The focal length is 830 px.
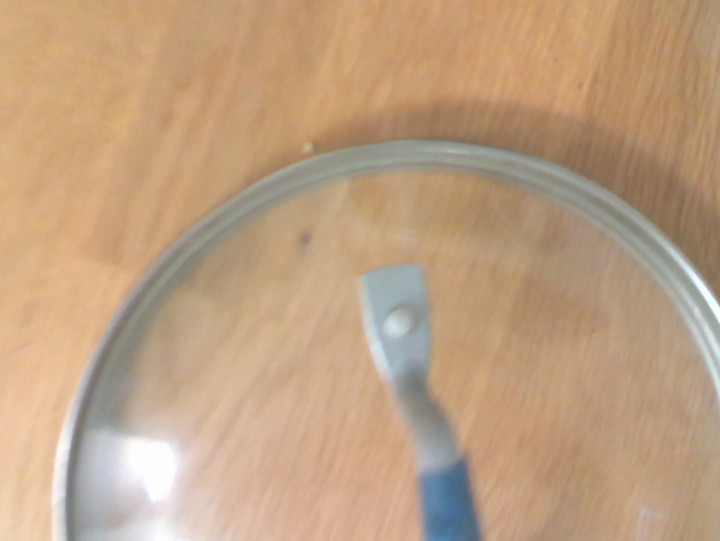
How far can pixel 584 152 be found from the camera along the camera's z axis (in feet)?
0.655

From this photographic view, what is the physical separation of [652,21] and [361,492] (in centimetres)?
13.3

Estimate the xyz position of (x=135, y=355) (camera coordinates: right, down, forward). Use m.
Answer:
(-0.052, 0.020, 0.195)

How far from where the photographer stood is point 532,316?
199 millimetres

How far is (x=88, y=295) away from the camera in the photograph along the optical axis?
0.195m

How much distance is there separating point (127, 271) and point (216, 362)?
3.0cm

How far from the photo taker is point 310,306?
0.197 metres

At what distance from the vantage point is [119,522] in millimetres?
194

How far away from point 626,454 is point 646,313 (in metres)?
0.033

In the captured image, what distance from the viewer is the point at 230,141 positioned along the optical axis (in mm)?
196

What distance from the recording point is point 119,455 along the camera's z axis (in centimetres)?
19.5

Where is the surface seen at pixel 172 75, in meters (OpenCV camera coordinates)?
(-0.044, -0.046, 0.195)

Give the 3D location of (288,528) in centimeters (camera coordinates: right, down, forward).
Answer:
(-1.7, 6.0, 19.7)

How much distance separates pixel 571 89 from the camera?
0.199m

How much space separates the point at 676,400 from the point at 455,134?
8.2cm

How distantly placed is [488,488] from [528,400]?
23 mm

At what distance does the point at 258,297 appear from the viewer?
0.196 metres

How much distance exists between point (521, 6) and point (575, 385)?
0.092 meters
